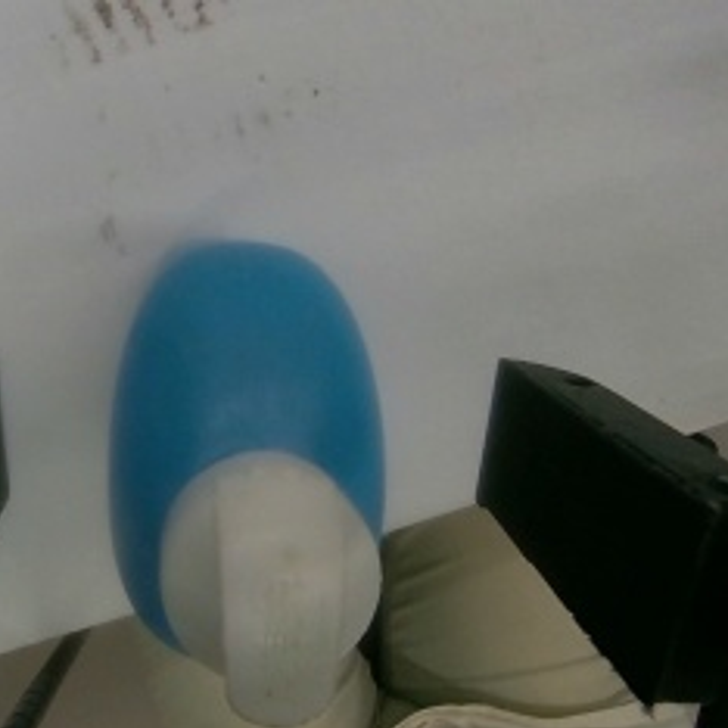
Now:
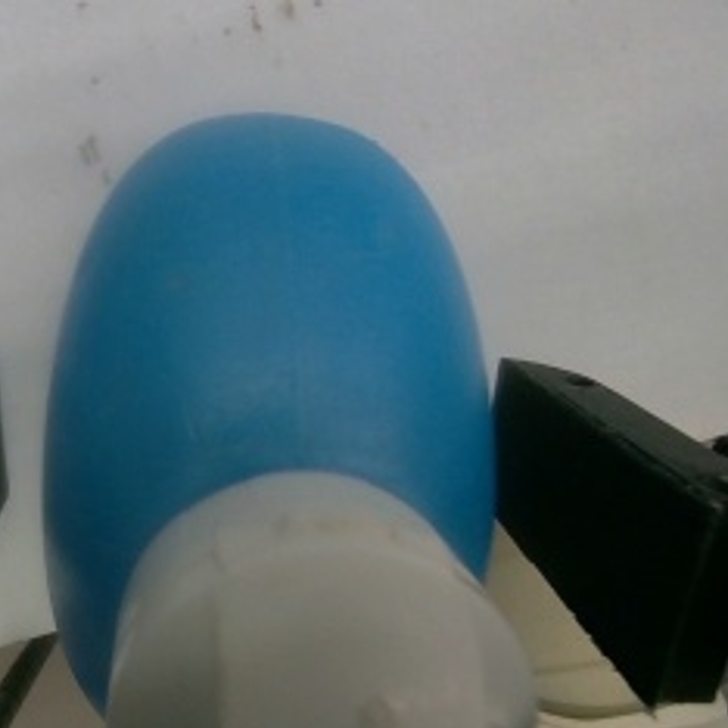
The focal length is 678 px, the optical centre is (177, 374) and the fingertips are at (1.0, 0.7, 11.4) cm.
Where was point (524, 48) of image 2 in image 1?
[453, 144]
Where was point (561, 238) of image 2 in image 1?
[489, 289]
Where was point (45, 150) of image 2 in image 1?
[71, 229]
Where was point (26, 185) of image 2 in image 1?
[56, 256]
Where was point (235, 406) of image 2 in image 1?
[225, 418]
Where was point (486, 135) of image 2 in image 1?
[426, 211]
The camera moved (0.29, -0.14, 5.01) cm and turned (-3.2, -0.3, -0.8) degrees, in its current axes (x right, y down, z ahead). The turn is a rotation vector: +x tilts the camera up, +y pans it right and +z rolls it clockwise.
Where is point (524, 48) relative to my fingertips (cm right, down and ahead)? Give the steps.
In image 1: (453, 144)
Lens distortion: small
Without the rotation = (453, 144) rotated by (3.2, 0.3, 0.8) degrees = (466, 104)
Shift in x = 466 - 524 = -58 px
Pixels from centre = 466 - 177 = 289 px
Depth = (focal length * move right - pixels from centre * move ahead) / shift = (678 * 0.29 - 289 * 5.01) / (-58) = (196.62 - 1447.89) / (-58) = -1251.27 / (-58) = 21.6 cm
Right of the camera ≈ 11.2 cm
Down from the camera ≈ -10.5 cm
Offset = (right, down, depth) - fingertips = (11.2, -10.5, 21.6) - (1.0, 0.7, 11.4) = (10.2, -11.2, 10.2) cm
Would the fingertips close on that exact spot? no
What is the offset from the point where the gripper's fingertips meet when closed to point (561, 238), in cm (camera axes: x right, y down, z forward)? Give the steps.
In image 1: (489, 289)
Lens distortion: small
Without the rotation = (489, 289) rotated by (3.2, 0.3, 0.8) degrees = (497, 254)
Shift in x = 497 - 561 = -64 px
Pixels from centre = 497 - 177 = 320 px
Depth = (focal length * move right - pixels from centre * move ahead) / shift = (678 * 0.29 - 320 * 5.01) / (-64) = (196.62 - 1603.2) / (-64) = -1406.58 / (-64) = 22.0 cm
Right of the camera = (x - centre x) * depth / focal length = (561 - 177) * 22.0 / 678 = 12.5 cm
Down from the camera = (y - centre y) * depth / focal length = (238 - 374) * 22.0 / 678 = -4.4 cm
Offset = (right, down, depth) - fingertips = (12.5, -4.4, 22.0) - (1.0, 0.7, 11.4) = (11.5, -5.1, 10.6) cm
Would the fingertips close on that exact spot? no
